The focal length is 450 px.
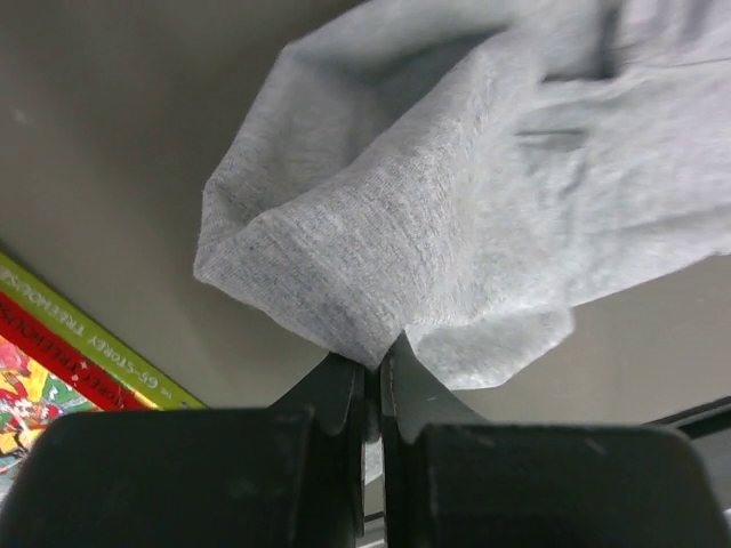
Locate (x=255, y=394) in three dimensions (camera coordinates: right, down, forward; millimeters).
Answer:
(-73, 75, 280)

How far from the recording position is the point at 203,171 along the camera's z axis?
0.21 meters

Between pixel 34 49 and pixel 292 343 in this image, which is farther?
pixel 292 343

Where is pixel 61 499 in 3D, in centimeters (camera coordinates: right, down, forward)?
(-2.2, 1.6, 3.1)

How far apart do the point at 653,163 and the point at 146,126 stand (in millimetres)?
242

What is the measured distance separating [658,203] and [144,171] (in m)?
0.26

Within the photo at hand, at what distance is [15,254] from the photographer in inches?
8.49

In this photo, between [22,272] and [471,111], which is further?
[22,272]

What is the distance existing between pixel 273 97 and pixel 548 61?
0.391 feet

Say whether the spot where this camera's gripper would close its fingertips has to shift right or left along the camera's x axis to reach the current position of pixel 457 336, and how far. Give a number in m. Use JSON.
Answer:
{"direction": "right", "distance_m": 0.043}

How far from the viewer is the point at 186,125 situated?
19.7 cm

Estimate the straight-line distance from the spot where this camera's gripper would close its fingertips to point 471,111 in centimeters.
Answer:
8.3

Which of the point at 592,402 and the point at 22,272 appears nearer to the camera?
the point at 22,272

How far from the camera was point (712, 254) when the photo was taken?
9.84 inches

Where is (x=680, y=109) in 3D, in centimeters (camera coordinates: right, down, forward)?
(14.5, -7.8, 20.7)

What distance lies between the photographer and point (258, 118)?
179 millimetres

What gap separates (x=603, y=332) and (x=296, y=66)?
24.8cm

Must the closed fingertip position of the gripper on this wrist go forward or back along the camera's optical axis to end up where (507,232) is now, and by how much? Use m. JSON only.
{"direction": "forward", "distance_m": 0.072}

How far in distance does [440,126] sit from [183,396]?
0.715 ft

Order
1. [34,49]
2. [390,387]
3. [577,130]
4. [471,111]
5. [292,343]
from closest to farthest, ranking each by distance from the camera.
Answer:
[390,387]
[471,111]
[34,49]
[577,130]
[292,343]

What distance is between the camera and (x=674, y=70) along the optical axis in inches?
7.76

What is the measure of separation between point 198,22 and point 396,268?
141 millimetres

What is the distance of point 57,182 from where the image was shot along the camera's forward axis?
0.663 ft

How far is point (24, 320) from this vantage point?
0.20 metres

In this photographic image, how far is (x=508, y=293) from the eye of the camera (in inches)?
8.90

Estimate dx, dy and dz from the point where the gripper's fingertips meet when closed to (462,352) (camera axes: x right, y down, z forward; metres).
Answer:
(0.045, 0.020, 0.077)

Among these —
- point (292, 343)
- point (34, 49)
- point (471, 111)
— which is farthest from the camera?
point (292, 343)
